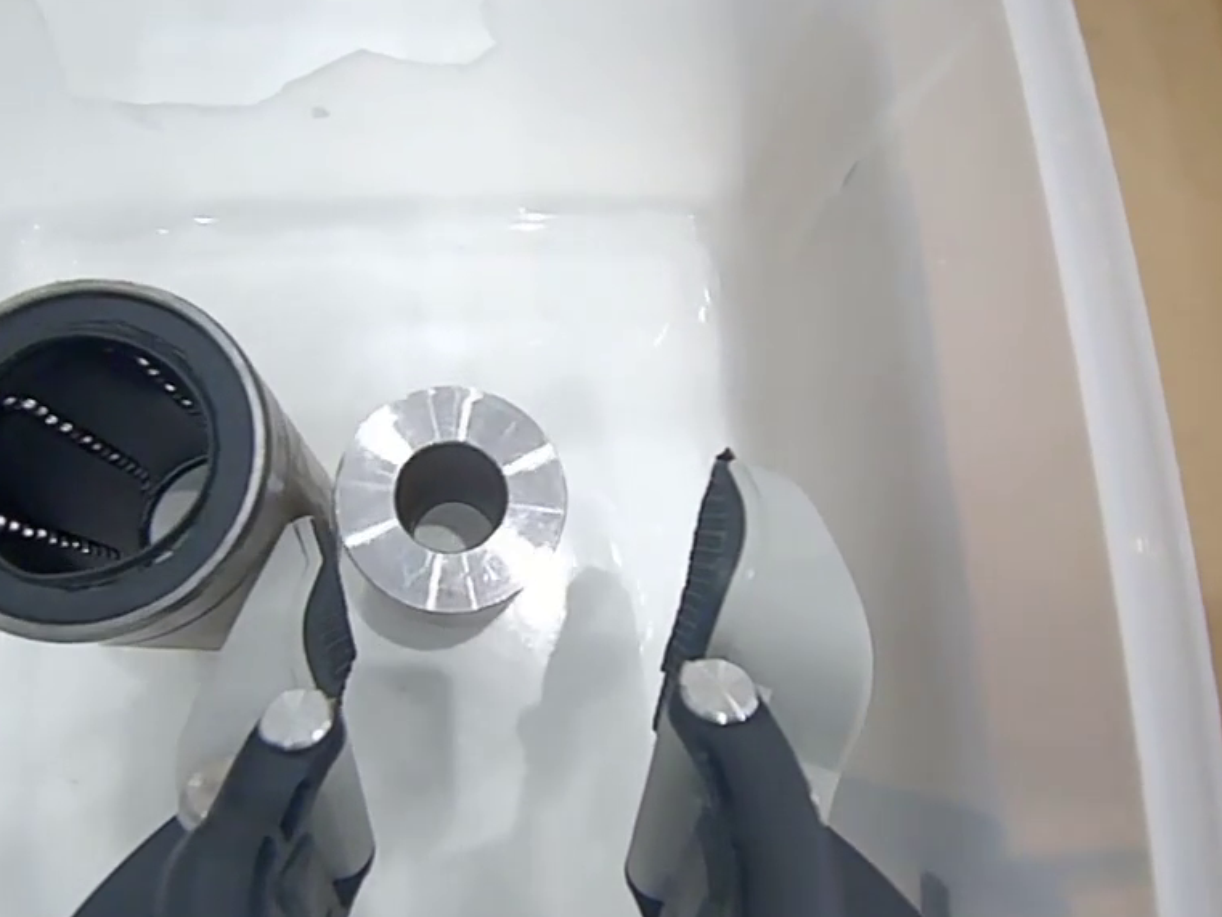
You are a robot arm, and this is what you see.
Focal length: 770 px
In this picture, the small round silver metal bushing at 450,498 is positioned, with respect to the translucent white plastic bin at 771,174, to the left.
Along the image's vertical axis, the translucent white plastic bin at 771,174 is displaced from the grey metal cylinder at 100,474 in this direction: up.
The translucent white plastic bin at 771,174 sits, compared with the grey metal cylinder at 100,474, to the right in the photo.
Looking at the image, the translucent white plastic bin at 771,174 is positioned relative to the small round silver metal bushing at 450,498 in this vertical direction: up.
